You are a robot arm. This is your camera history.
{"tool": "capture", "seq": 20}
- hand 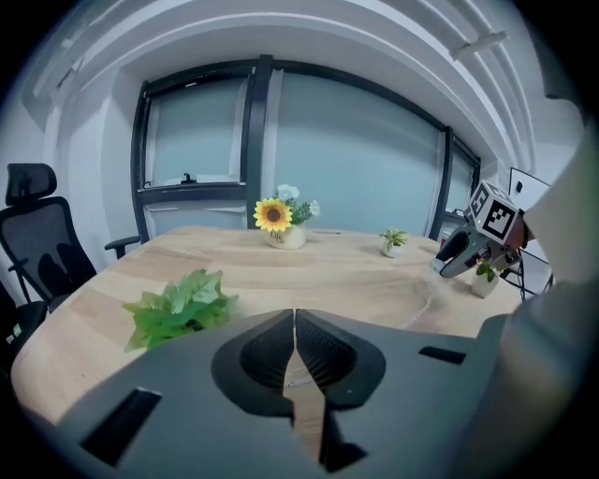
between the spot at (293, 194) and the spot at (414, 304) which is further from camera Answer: the spot at (293, 194)
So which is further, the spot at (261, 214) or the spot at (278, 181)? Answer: the spot at (278, 181)
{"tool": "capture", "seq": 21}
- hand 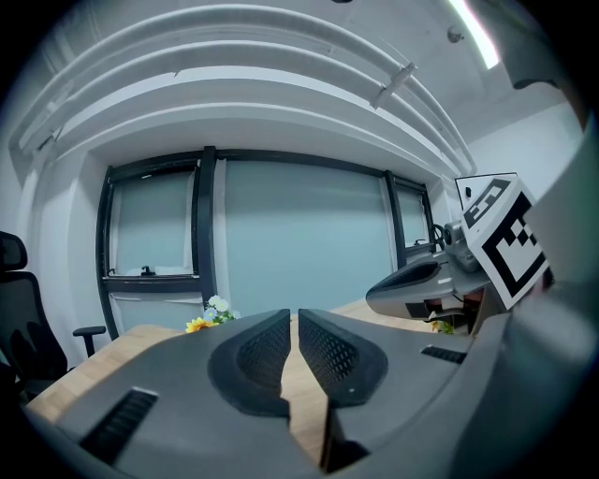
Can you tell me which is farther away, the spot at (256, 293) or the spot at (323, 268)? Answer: the spot at (323, 268)
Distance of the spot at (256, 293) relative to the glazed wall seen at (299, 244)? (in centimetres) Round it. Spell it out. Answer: forty-four centimetres
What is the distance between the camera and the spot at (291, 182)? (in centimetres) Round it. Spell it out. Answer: one hundred two centimetres
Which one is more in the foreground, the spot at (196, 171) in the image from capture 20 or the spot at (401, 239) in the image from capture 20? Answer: the spot at (401, 239) in the image from capture 20
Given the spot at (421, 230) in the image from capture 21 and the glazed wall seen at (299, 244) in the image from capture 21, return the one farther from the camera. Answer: the spot at (421, 230) in the image from capture 21
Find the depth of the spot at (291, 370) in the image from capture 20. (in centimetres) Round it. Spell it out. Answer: twelve centimetres
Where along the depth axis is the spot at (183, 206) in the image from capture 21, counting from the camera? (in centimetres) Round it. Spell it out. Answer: seventy-seven centimetres
